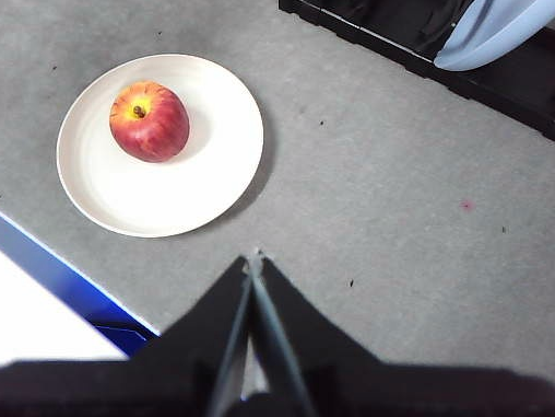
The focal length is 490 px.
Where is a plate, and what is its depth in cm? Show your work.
Position in the image: (133, 197)
Edges: (57, 146), (262, 146)
Size in pixels = 262 - 57 = 205 px
Real size ~ 19.9 cm
Distance from the camera = focal length * real size / size in pixels = 490 * 19.9 / 205 = 47.6 cm
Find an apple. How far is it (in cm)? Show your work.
Position in the image: (148, 120)
Edges: (114, 104), (186, 140)
Size in pixels = sqrt((186 - 114)**2 + (140 - 104)**2) = 80 px
Real size ~ 7.2 cm
Distance from the camera = focal length * real size / size in pixels = 490 * 7.2 / 80 = 44.1 cm
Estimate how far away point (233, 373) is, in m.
0.094
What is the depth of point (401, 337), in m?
0.416
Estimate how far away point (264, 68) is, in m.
0.537
